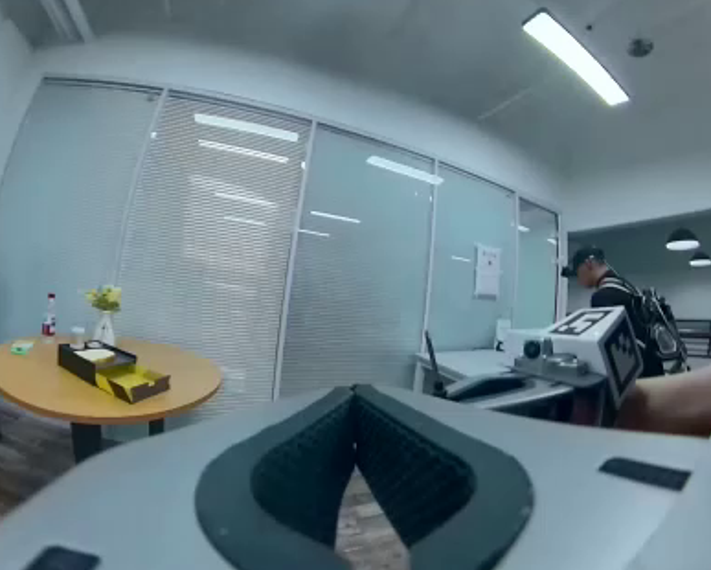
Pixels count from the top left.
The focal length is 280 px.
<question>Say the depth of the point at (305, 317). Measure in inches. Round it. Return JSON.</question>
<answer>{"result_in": 72}</answer>
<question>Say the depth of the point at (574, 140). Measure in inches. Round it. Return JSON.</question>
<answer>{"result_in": 109}</answer>
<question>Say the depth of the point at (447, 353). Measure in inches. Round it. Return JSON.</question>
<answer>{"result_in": 87}</answer>
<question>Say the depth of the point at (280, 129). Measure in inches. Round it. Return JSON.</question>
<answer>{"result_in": 67}</answer>
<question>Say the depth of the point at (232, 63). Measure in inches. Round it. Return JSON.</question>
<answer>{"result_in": 60}</answer>
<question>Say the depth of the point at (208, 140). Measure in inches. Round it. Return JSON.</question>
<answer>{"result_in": 60}</answer>
